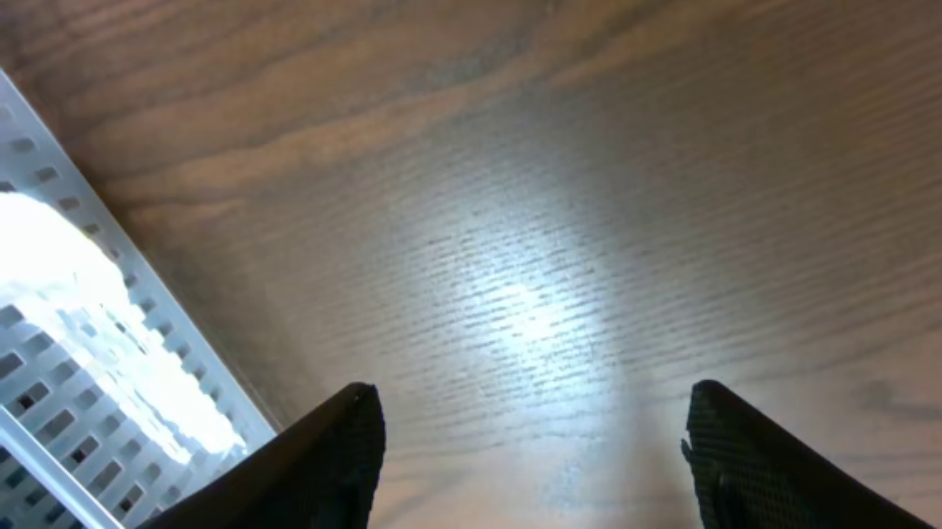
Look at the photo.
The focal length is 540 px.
> How far laterally do the gripper fingers have to travel to be aligned with the white basket @ (67,347)? Round it. Spell it out.
seven inches left
> In this picture, how far from the camera is the white basket @ (67,347)? Round it. Spell it out.
eight inches
